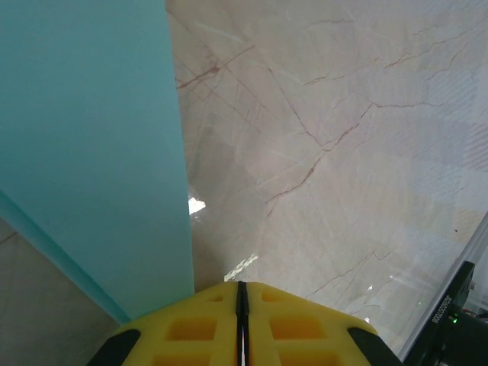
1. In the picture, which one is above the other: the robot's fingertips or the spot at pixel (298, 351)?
the robot's fingertips
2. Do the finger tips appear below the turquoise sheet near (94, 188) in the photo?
yes
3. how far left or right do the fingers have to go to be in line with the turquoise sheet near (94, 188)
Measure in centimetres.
left: 3
